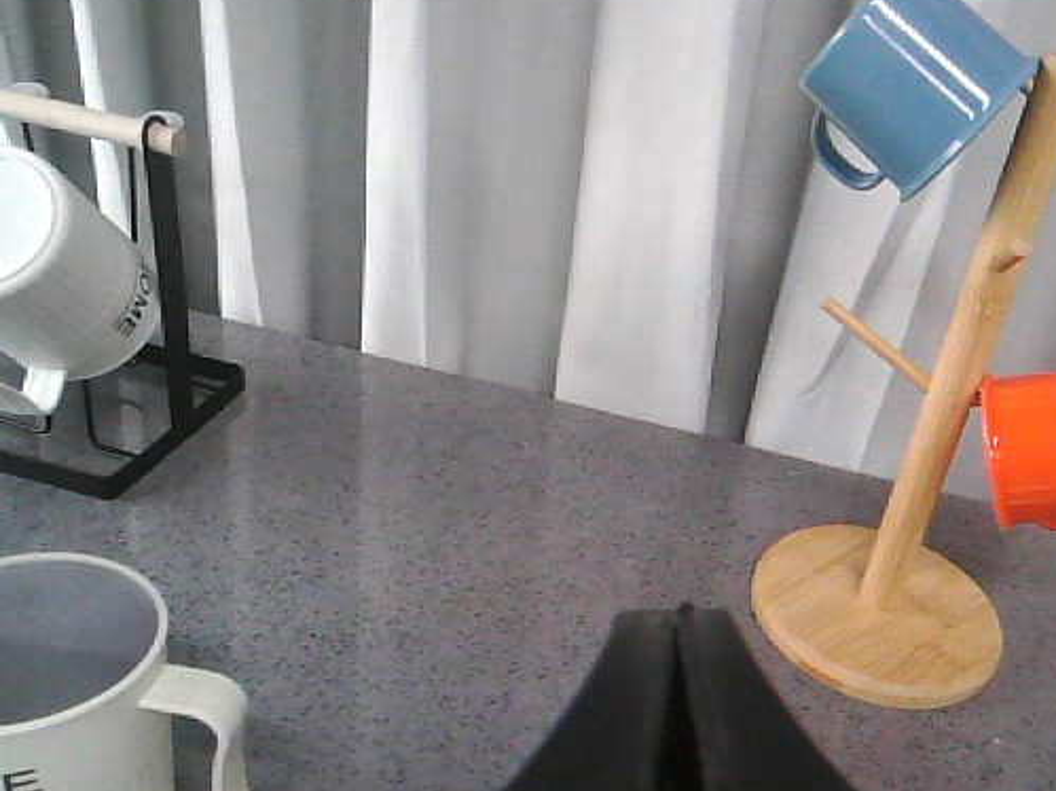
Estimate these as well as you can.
**Would a left-to-right scan of this photo reach the white mug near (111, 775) before the cup?**
yes

**If the white mug is to end up where the cup is now, must it go left or right in the camera view?**
right

**Suppose the gripper picks items starting from the bottom of the frame and working up. Which of the cup or the white mug does it pick first?**
the white mug

